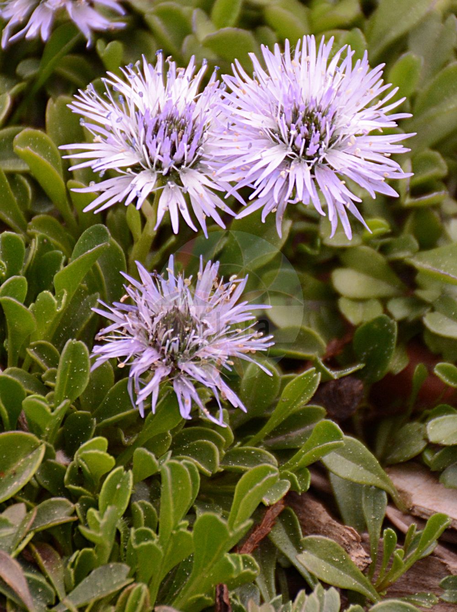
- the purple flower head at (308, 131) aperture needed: 2 cm
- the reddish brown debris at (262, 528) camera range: 10 cm
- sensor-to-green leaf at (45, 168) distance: 10 cm
